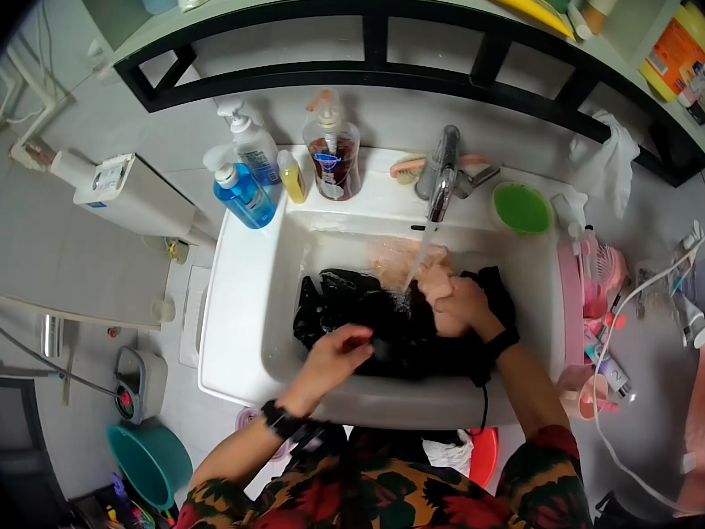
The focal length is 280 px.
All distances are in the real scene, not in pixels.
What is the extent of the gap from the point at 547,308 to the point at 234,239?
631mm

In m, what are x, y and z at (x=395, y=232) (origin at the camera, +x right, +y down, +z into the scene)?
(0.086, -0.064, 0.549)

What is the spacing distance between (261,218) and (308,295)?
0.177 metres

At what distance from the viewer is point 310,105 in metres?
0.284

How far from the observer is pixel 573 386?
0.332 metres

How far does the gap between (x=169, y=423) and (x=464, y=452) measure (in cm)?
151.2

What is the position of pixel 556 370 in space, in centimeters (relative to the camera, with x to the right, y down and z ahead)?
(39.6, 21.0, 39.7)

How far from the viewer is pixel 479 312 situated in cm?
39.1

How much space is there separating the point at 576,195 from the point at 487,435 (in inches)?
30.22

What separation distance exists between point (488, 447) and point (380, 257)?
2.365 ft

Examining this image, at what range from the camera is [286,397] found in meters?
0.293

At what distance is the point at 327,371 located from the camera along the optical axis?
0.312 metres

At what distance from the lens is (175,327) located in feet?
4.272

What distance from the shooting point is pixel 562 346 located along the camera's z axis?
402 millimetres

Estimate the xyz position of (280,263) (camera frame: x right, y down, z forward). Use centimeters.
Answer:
(-13.5, -0.2, 50.2)

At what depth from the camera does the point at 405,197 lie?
515 millimetres

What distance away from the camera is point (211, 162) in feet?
1.063

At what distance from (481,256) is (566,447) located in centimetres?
45.0
